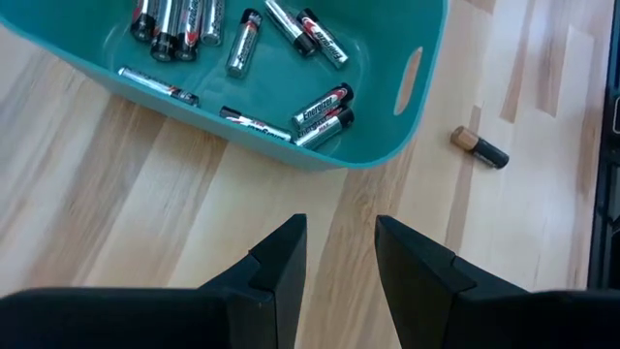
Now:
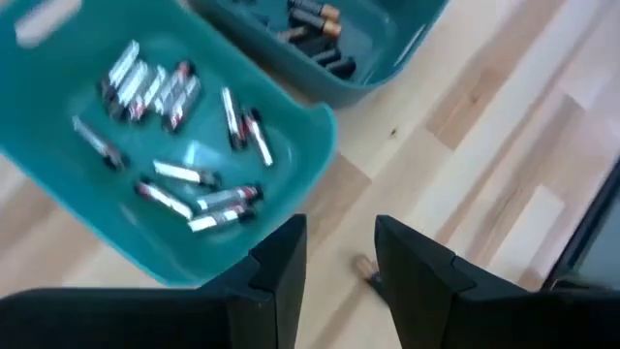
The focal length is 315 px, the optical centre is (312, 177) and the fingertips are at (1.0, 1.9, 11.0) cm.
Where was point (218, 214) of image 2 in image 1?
[320, 123]
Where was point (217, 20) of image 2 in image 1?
out of view
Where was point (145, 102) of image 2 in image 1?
[194, 26]
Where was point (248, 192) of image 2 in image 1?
[339, 93]
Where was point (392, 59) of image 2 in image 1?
out of view
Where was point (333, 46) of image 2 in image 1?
out of view
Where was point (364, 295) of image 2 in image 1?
[472, 166]
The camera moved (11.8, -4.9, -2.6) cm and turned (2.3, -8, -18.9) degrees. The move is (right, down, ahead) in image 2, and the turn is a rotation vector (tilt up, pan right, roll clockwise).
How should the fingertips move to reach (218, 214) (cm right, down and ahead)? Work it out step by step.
Match in image 1: (320, 123)
Lens distortion: small
Without the rotation = (320, 123) rotated by (-2.3, 8, 18.9) degrees = (379, 148)
Disparity in x = 379 - 218 = 161 px
Pixels from centre = 379 - 312 = 67 px
Depth = (focal length × move right - pixels from centre × move ahead) / disparity = (315 × 11.8 - 67 × (-2.6)) / 161 = (3717 - (-174.2)) / 161 = 3891.2 / 161 = 24.2 cm
Right of the camera = (x - centre x) × depth / focal length = (218 - 312) × 24.2 / 315 = -7.2 cm
Down from the camera = (y - centre y) × depth / focal length = (214 - 177) × 24.2 / 315 = 2.8 cm
Offset = (right, down, depth) - fingertips = (-7.2, 2.8, 24.2) - (1.0, 1.9, 11.0) = (-8.2, 0.9, 13.2) cm
If I closed now, would that point be between the fingertips? no
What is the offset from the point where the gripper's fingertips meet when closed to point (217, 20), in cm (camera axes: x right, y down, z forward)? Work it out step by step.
Match in image 1: out of view, so can't triangulate
Estimated depth ≈ 23.8 cm
Right of the camera = (x - centre x) × depth / focal length = (217 - 312) × 23.8 / 315 = -7.2 cm
Down from the camera = (y - centre y) × depth / focal length = (20 - 177) × 23.8 / 315 = -11.9 cm
Offset = (right, down, depth) - fingertips = (-7.2, -11.9, 23.8) - (1.0, 1.9, 11.0) = (-8.2, -13.8, 12.8) cm
If I closed now, would that point be between the fingertips? no
